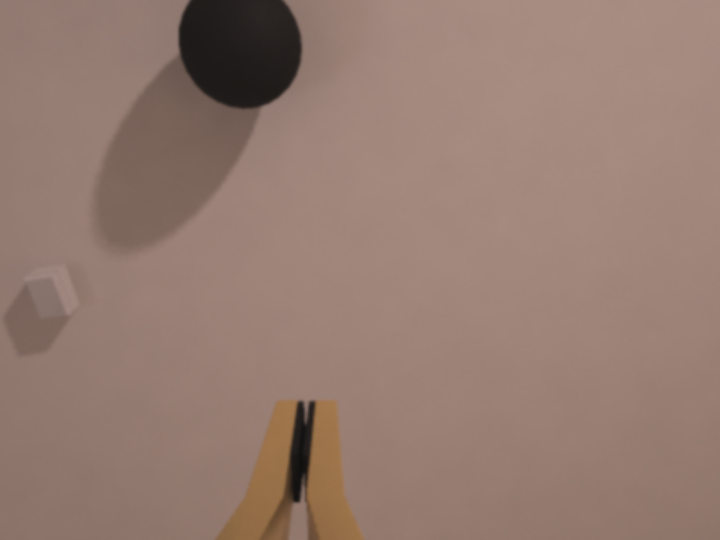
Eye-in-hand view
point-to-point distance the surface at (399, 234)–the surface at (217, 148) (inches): 5.3
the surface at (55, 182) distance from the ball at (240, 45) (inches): 6.6
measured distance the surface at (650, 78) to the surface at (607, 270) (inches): 5.4
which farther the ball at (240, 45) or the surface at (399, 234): surface at (399, 234)
